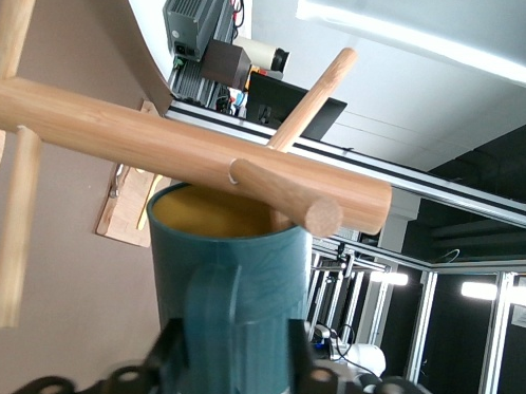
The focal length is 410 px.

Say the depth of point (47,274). Approximately 53.5 cm.
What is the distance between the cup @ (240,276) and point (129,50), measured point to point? Approximately 52.8 cm.
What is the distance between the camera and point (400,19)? Approximately 301.1 cm.
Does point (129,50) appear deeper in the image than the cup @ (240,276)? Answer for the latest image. Yes.
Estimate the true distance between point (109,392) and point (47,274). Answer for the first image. Approximately 49.0 cm.
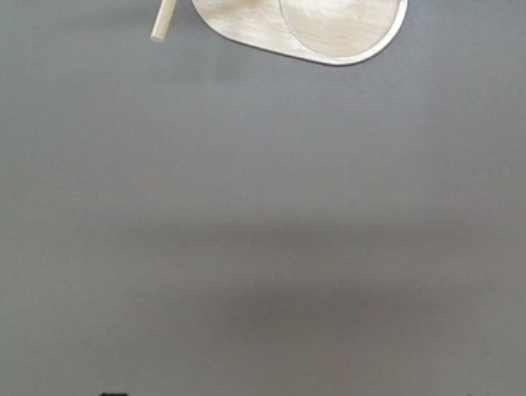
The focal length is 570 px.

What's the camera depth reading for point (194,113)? Approximately 59.5 cm.
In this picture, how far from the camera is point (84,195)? Approximately 62.1 cm.
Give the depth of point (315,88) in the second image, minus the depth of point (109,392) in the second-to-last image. 46.7 cm.
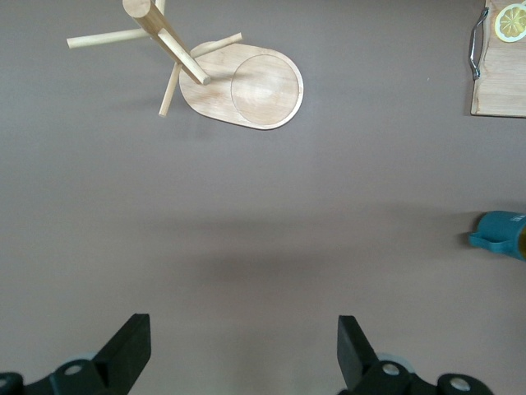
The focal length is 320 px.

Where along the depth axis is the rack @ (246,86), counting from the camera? Approximately 55.7 cm.
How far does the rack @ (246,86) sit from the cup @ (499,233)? Approximately 50.4 cm.
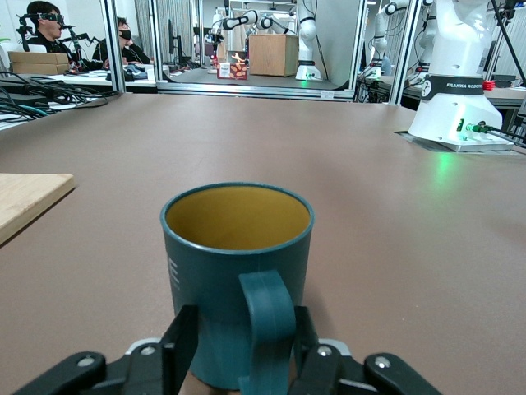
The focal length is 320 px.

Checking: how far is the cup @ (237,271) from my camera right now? Approximately 13.2 cm.
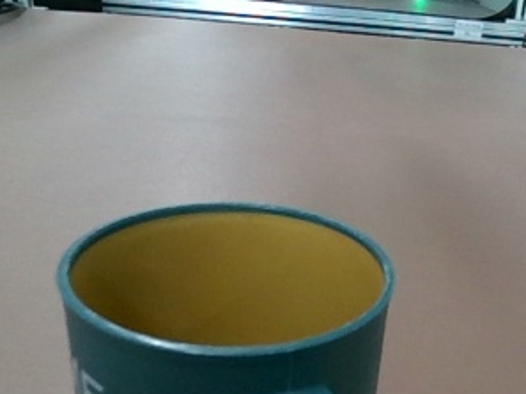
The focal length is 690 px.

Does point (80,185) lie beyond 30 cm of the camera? Yes.
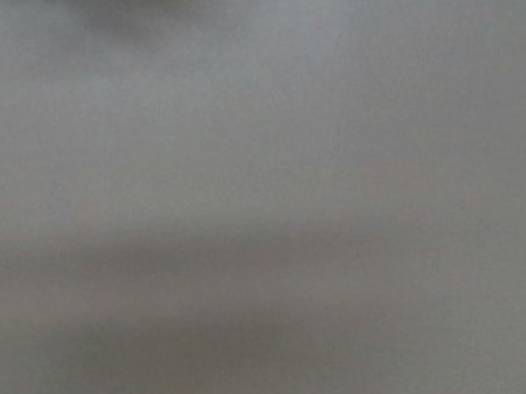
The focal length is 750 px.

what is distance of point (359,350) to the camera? Approximately 58.1 cm.
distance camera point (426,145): Approximately 56.1 cm.
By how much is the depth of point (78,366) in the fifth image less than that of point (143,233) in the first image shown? 73.1 cm.
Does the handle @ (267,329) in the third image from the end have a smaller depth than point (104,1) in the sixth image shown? Yes.
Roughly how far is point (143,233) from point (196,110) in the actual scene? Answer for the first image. Approximately 29.2 cm.
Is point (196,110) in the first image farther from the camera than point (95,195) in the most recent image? Yes.
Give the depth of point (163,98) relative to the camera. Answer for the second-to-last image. Approximately 75.9 cm.
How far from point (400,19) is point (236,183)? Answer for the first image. Approximately 330.2 cm.
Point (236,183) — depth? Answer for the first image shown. Approximately 16.7 cm.
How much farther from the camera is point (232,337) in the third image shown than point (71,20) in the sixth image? 12.2 cm.
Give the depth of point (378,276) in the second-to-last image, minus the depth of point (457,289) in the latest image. -41.1 cm.
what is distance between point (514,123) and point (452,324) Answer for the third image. Approximately 40.9 cm.
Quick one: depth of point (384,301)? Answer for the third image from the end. Approximately 24.9 cm.
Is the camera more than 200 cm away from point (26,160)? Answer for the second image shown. No.
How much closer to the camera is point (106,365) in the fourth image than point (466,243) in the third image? 51.1 cm.
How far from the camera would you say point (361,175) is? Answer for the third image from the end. Approximately 52.1 cm.
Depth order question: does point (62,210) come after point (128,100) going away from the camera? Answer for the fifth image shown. No.
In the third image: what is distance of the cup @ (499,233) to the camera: Approximately 54.1 cm.
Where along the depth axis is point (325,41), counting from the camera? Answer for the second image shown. Approximately 56.0 cm.
